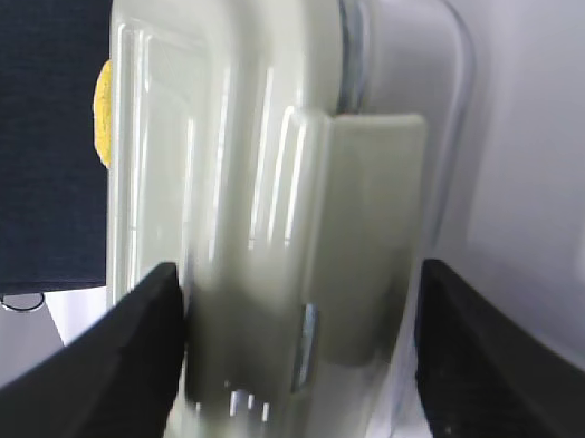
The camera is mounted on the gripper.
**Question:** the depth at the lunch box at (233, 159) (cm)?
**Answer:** 9.0 centimetres

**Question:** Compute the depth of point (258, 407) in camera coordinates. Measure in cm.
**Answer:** 10.0 centimetres

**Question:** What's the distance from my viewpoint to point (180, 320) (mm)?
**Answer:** 112 millimetres

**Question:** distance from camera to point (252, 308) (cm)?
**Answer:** 9.4 centimetres

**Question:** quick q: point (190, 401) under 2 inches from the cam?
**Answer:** no

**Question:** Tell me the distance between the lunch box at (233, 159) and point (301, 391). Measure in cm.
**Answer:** 4.1 centimetres

